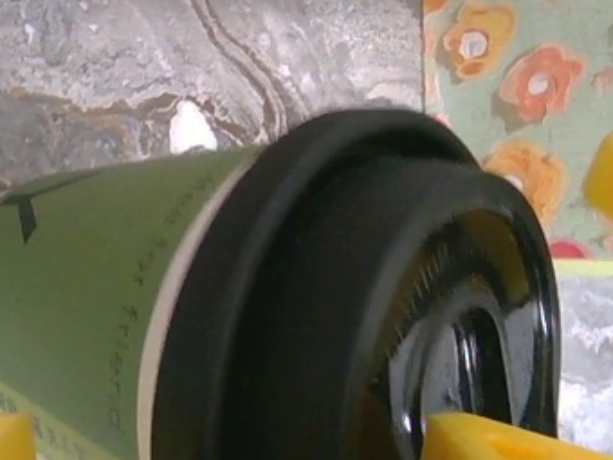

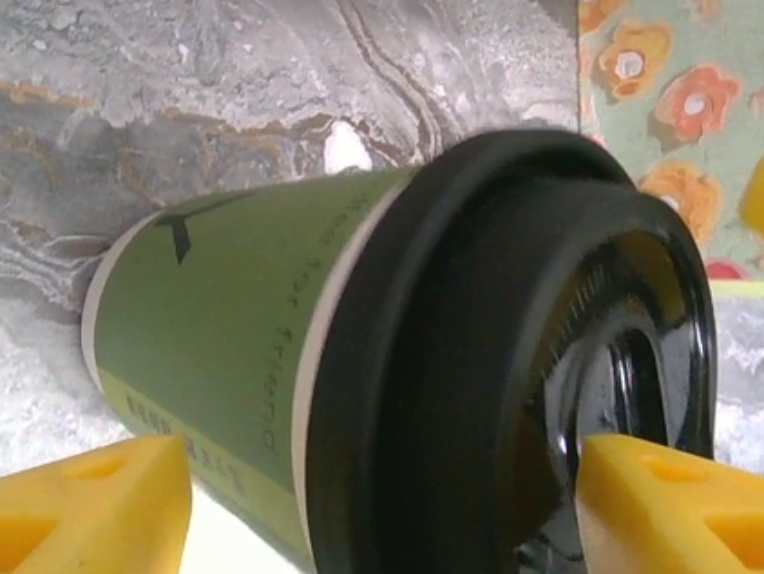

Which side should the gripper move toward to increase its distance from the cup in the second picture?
Right.
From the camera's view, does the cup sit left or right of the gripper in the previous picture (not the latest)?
Left.
